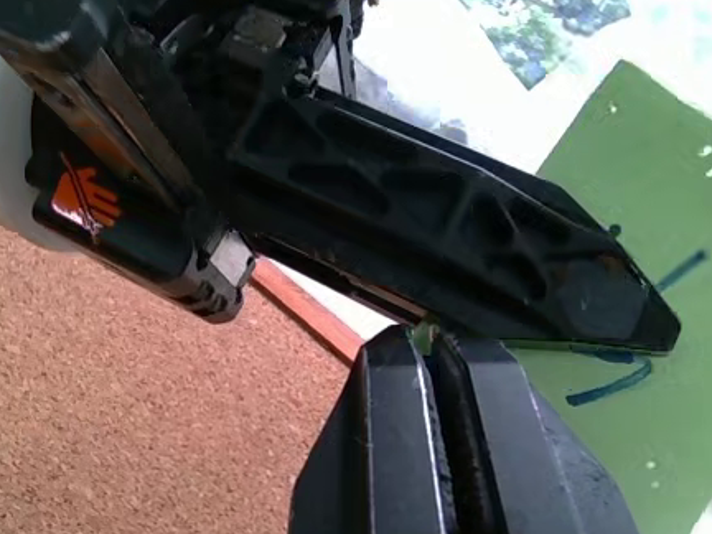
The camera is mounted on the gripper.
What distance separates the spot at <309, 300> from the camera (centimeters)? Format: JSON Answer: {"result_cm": 31.6}
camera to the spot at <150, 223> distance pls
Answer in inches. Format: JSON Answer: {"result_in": 4.2}
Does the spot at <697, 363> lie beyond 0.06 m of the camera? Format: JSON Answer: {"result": true}
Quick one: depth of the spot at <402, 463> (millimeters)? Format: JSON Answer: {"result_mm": 63}
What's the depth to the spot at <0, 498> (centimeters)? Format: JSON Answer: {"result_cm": 18.3}
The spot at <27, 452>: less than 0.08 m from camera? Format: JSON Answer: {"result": false}
